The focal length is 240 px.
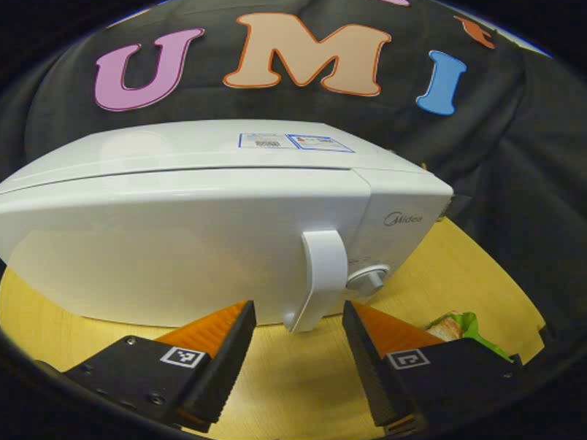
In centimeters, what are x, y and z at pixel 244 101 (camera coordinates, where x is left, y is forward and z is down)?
(11.0, 45.1, -30.1)

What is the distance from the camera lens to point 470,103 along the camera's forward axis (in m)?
0.492

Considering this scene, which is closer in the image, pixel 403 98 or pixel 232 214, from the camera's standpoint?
pixel 232 214

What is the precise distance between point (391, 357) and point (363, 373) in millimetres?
26

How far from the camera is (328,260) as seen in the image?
12.3 cm

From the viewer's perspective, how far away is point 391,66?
0.427 meters

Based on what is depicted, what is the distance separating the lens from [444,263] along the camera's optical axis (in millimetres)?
378

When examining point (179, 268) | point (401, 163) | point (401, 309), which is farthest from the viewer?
point (401, 309)

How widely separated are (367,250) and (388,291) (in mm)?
203

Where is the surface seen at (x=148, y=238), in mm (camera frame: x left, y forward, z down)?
(83, 114, 11)

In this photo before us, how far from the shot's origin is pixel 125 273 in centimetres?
13.2

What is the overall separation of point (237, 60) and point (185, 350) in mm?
551

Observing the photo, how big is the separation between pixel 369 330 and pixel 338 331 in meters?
0.185

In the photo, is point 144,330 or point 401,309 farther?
point 401,309

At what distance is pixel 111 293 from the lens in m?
0.149

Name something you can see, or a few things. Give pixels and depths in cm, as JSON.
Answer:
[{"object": "knob", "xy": [370, 280], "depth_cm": 18.0}, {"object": "white microwave", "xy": [183, 241], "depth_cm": 12.0}, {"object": "wooden table", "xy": [286, 394], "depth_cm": 17.5}]

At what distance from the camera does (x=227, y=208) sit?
11.0cm

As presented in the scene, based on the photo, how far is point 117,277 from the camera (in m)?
0.135
